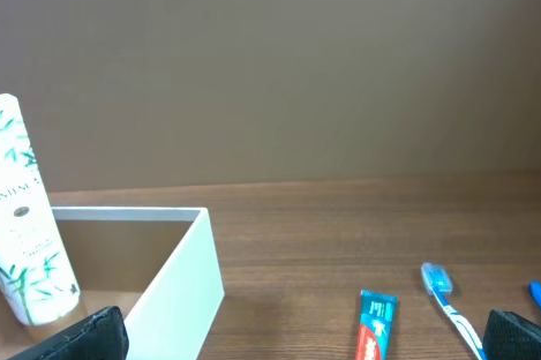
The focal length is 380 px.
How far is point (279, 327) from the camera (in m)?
0.34
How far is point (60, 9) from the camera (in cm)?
50.5
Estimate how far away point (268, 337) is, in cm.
33.0
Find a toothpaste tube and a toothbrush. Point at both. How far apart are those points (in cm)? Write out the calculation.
Toothpaste tube: at (378, 304), depth ≈ 34.8 cm
Toothbrush: at (437, 282), depth ≈ 37.3 cm
Offset in the image plane ≈ 6.5 cm
Depth offset = 37.3 − 34.8 = 2.5 cm
Distance = √(offset in the image plane² + depth offset²) = √(6.5² + 2.5²) = 7.0 cm
